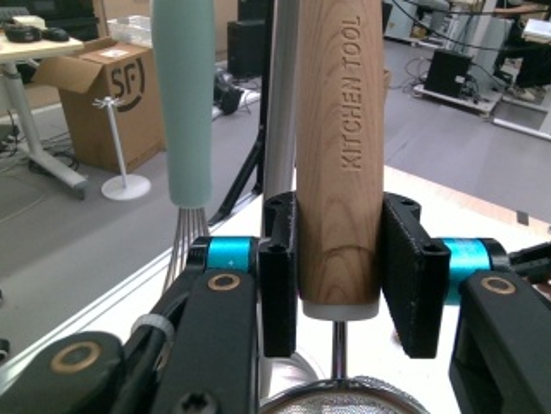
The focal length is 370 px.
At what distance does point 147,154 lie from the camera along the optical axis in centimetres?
194.7

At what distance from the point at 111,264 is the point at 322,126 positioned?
147.1 centimetres

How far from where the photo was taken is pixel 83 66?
155.6 centimetres

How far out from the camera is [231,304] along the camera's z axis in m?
0.067

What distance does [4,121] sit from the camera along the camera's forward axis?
7.230 feet

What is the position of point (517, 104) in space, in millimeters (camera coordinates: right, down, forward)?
(2018, -856, 2953)

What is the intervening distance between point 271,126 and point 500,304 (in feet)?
0.550

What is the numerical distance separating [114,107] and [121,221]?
19.42 inches

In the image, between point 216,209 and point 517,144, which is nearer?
point 216,209

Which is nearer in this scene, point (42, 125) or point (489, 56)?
point (42, 125)

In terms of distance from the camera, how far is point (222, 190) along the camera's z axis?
5.912 feet

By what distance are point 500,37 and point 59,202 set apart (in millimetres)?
3293

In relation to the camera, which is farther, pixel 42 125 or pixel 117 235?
pixel 42 125

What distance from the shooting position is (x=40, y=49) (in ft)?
4.637

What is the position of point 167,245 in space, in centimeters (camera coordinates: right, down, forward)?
(-42.6, 15.4, 151.8)

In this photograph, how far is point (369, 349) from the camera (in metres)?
0.445

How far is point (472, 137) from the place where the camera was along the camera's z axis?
2.380 m

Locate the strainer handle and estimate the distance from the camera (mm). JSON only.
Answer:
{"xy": [338, 156], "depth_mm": 96}
